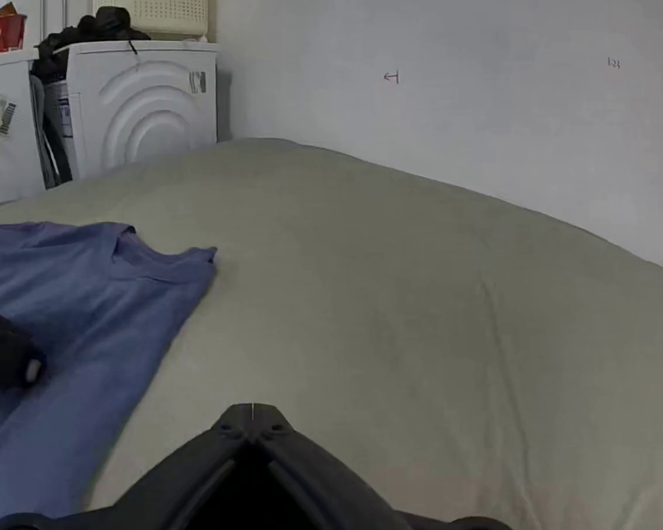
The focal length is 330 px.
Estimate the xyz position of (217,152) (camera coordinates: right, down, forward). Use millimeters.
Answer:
(-306, -315, 847)

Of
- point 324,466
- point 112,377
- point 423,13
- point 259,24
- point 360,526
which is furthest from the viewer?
point 259,24

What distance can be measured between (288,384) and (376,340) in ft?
0.31

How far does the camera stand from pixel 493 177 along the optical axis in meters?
0.88

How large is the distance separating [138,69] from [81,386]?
0.90 meters

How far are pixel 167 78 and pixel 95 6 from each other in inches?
17.74

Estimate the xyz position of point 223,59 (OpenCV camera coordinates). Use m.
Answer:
(-0.385, -0.813, 1.093)

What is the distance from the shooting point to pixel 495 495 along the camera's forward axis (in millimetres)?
172

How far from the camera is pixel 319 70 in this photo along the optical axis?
38.38 inches

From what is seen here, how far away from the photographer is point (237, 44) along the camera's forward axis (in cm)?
104.2

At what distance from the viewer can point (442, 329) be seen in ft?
1.04

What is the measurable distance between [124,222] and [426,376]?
44.9cm

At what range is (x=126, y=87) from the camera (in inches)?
27.65

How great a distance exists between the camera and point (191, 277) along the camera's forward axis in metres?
0.33

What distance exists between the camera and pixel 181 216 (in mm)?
462

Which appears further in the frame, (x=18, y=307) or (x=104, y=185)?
(x=104, y=185)

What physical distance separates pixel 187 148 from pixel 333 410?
1.04m

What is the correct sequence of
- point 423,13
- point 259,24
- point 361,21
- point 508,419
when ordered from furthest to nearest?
point 259,24 → point 361,21 → point 423,13 → point 508,419

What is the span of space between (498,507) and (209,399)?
215 mm

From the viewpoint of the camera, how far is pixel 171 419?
0.625 ft

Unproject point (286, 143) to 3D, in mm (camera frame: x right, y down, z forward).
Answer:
(-139, -404, 1047)

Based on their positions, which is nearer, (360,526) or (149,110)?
(360,526)

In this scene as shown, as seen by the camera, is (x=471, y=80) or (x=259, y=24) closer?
(x=471, y=80)
